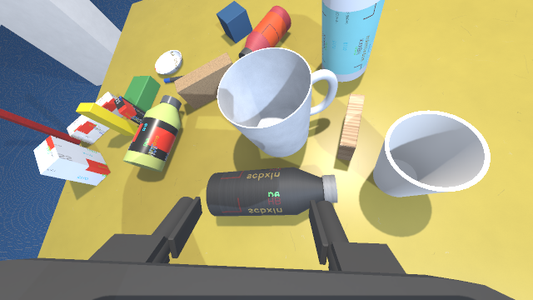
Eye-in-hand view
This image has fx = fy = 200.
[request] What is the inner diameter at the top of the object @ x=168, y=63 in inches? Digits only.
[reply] 2
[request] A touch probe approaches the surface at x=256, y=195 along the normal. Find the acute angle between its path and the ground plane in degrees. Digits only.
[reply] 72
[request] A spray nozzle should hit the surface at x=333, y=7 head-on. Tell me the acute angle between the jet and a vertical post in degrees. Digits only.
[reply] 90
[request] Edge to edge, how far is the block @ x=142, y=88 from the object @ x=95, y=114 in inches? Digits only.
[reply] 1
